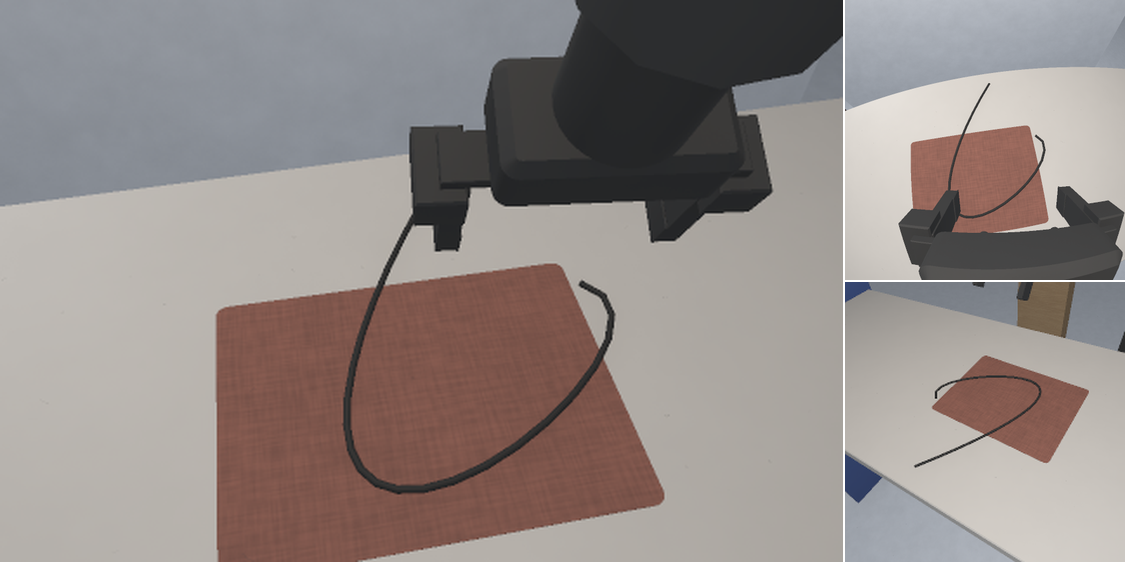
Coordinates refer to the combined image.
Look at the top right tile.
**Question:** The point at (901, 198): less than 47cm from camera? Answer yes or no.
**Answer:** Yes.

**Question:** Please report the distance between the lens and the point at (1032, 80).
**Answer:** 44.0cm.

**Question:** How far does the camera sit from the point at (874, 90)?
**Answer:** 82.5cm.

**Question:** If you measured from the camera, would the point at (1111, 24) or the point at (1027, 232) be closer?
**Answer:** The point at (1027, 232).

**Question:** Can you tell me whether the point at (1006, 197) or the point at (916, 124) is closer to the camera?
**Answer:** The point at (1006, 197).

